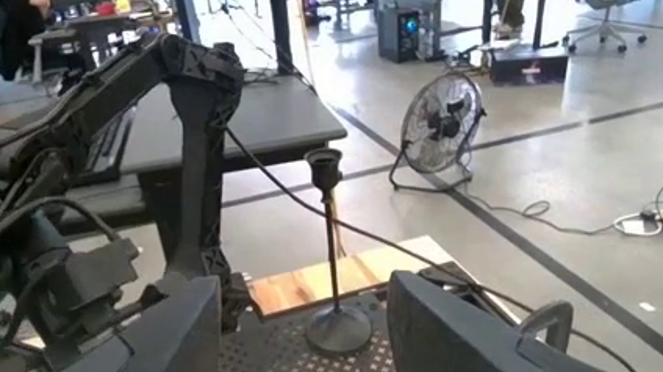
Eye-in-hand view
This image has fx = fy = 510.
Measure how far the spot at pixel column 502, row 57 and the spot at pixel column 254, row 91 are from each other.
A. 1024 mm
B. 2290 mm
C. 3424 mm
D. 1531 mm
C.
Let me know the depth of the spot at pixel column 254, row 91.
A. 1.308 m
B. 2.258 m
A.
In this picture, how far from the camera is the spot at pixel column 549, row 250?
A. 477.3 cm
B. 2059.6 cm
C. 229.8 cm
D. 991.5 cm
C.
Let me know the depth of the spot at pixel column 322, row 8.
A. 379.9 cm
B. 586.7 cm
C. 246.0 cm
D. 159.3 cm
B.
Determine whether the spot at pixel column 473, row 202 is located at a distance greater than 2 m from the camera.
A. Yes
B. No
A.
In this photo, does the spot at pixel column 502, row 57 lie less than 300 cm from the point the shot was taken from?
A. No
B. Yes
A.
